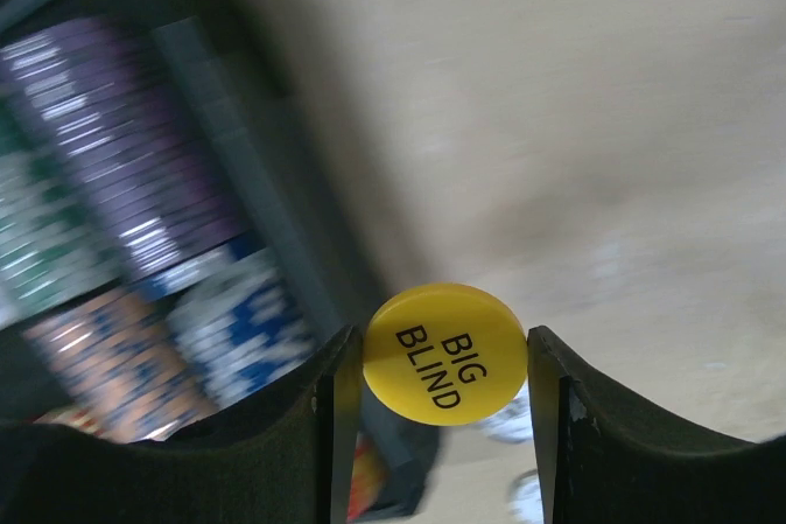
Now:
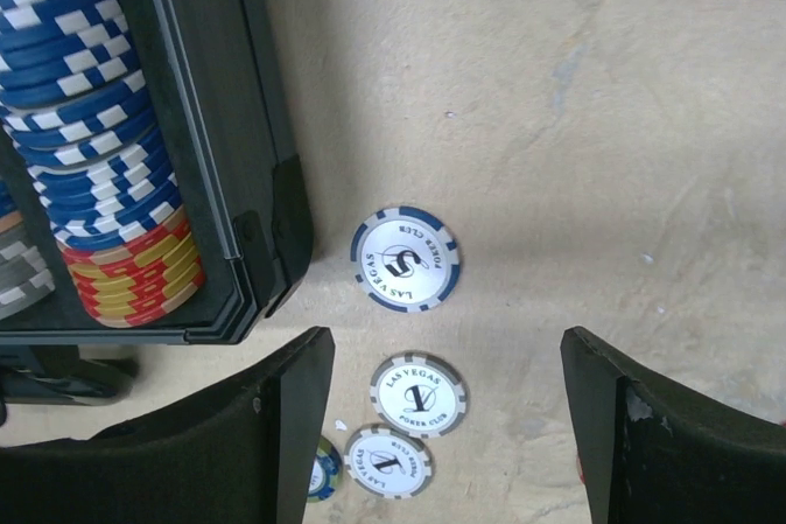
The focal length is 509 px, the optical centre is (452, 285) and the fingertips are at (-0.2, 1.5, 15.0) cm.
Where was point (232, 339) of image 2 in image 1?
[416, 512]
